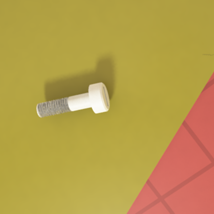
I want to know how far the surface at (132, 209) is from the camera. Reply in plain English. 238 mm or so.
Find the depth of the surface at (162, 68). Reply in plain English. It's roughly 218 mm from the lens.
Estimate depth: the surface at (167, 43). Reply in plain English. Roughly 215 mm from the viewpoint.
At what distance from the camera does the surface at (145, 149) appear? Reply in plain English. It's 228 mm away.
